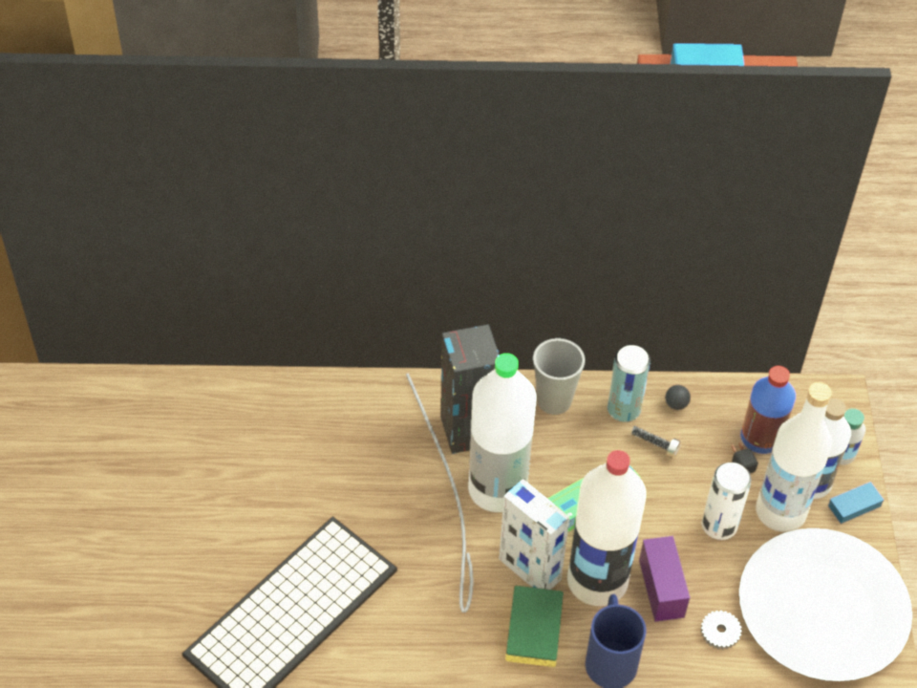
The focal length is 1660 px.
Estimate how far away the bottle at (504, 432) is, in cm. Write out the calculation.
Actual size ≈ 8.5 cm
Edges: (471, 430), (531, 435)
Apparent size = sqrt((531 - 471)^2 + (435 - 430)^2) = 60 px
Depth = focal length * actual size / apparent size = 1660 * 8.5 / 60 = 235.2 cm
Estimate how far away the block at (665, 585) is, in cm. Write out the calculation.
Actual size ≈ 11.5 cm
Edges: (654, 538), (674, 618)
Apparent size = sqrt((674 - 654)^2 + (618 - 538)^2) = 82 px
Depth = focal length * actual size / apparent size = 1660 * 11.5 / 82 = 232.8 cm
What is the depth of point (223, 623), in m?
2.324
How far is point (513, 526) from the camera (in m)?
2.316
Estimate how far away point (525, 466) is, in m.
2.403
